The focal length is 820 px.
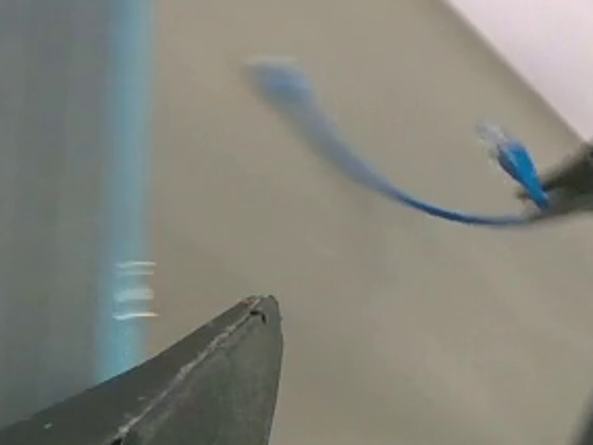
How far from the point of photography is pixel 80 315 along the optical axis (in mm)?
177

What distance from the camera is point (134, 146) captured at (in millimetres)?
202

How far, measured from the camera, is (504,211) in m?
0.710

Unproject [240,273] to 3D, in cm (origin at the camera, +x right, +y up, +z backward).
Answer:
(-3.5, -3.4, -55.9)

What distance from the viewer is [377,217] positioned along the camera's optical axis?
63.7 centimetres

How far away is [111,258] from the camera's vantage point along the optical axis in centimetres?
18.6

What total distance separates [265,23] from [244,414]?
58.9cm

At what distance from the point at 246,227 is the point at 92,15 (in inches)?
14.61

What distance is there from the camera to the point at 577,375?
654mm

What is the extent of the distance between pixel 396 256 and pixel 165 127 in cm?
19.4

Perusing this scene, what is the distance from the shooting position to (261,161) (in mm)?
612

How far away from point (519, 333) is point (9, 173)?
1.745ft

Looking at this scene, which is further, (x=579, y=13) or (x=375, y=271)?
(x=579, y=13)

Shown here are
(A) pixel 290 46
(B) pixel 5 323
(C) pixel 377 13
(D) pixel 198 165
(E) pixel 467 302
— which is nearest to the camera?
(B) pixel 5 323

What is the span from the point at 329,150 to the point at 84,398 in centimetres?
55.2

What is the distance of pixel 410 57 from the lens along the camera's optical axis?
75.2 cm

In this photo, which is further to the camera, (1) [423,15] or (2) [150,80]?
(1) [423,15]

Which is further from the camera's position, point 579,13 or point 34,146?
point 579,13

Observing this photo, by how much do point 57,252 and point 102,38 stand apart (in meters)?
0.060

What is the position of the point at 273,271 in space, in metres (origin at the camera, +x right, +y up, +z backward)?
(-0.014, -0.033, -0.571)

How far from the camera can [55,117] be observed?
0.194 meters

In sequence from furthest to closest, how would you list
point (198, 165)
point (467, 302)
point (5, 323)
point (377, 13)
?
point (377, 13) → point (467, 302) → point (198, 165) → point (5, 323)

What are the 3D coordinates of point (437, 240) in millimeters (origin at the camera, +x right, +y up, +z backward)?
(116, -14, -656)
